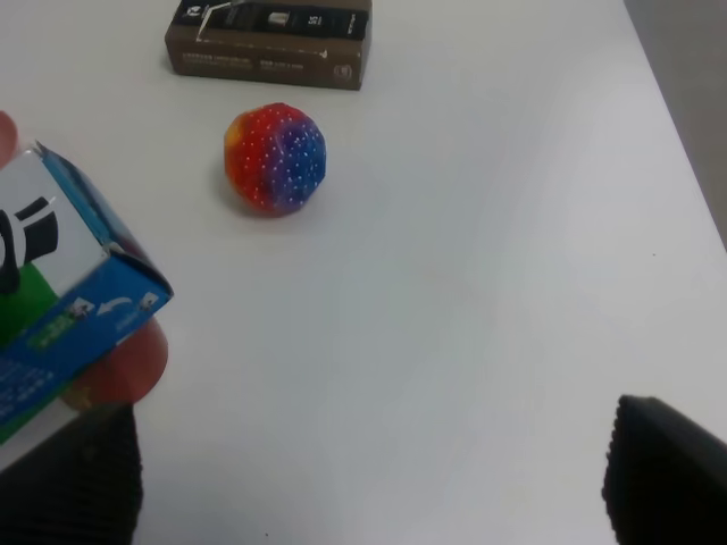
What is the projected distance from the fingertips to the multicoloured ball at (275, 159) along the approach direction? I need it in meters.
~0.244 meters.
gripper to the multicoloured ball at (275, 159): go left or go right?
Left.
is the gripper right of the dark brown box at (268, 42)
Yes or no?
Yes.
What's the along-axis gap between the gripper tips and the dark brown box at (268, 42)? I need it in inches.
~13.7 inches.
